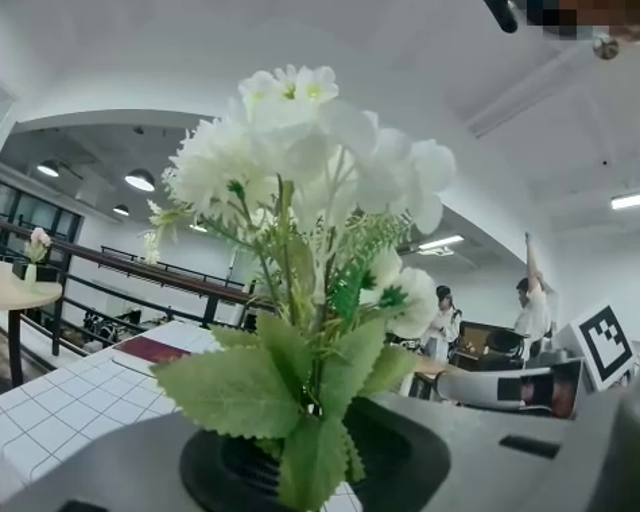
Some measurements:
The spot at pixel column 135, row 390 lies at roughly 0.299 meters from the camera.
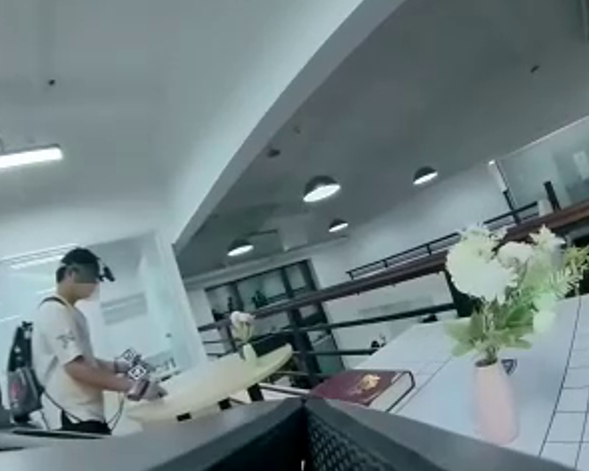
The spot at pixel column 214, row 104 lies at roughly 2.386 meters from the camera.
